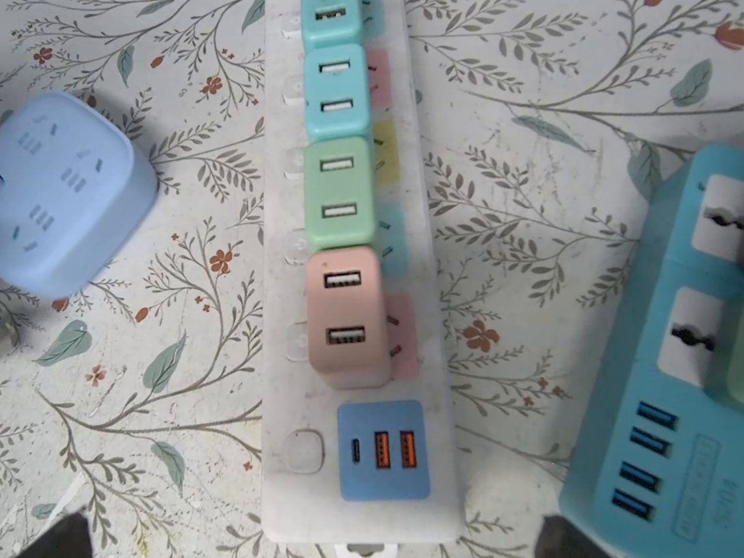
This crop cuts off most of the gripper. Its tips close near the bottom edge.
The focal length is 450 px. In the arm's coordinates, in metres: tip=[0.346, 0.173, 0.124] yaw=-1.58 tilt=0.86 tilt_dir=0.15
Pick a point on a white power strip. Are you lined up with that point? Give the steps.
White power strip: at (432, 379)
Where the gripper would land if it went straight down: (348, 508)
Offset right in the picture ≈ 0.036 m
Offset up in the picture ≈ 0.044 m
Picture right, in the arm's axes = (cos(yaw), sin(yaw)) = (cos(-1.58), sin(-1.58)) = (-0.009, -1.000)
Picture up, in the arm's axes = (-sin(yaw), cos(yaw)) = (1.000, -0.009)
Move = offset right * picture right + offset up * picture up = 0.036 * (-0.009, -1.000) + 0.044 * (1.000, -0.009) = (0.044, -0.036) m
Goal = tip + move = (0.346, 0.173) + (0.044, -0.036) = (0.390, 0.137) m
Distance to move = sqrt(0.044^2 + (-0.036)^2) = 0.057 m
Lined up (within 0.02 m)? 0.057 >= 0.02, so no
